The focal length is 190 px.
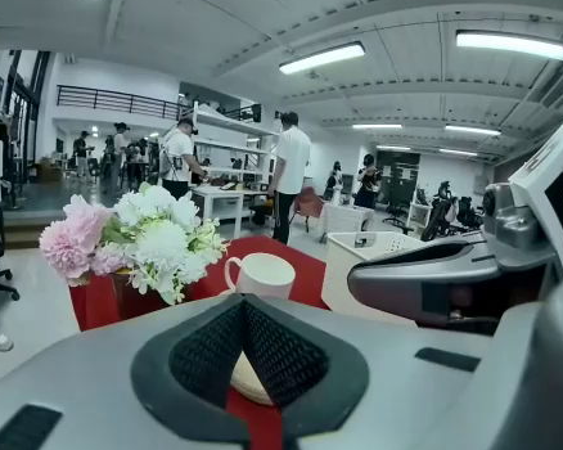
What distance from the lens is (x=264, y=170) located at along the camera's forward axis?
4103 mm

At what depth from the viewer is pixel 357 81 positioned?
2880 mm

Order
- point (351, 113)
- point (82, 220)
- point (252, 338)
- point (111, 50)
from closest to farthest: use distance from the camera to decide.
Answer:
1. point (252, 338)
2. point (82, 220)
3. point (111, 50)
4. point (351, 113)

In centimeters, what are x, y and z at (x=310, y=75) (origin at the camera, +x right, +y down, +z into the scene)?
(50.4, -211.1, 234.2)

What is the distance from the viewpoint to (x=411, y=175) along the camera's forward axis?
4956 mm

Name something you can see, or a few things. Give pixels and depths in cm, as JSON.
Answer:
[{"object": "cup", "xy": [261, 277], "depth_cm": 26.9}]

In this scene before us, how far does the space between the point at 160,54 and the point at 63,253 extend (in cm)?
372.3

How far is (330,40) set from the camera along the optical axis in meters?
1.803

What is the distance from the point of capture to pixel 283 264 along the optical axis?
0.313 m

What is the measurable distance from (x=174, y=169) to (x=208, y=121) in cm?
141.1

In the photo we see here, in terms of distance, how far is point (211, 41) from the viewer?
6.332 feet

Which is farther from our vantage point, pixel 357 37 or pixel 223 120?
pixel 223 120

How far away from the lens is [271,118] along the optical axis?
13.615ft

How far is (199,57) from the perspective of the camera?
2.278 meters

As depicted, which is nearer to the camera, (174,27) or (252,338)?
(252,338)

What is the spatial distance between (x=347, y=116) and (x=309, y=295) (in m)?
5.340

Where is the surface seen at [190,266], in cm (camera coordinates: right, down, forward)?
(-11.4, 5.6, 23.0)

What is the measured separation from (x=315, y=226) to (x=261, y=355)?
152.02 inches
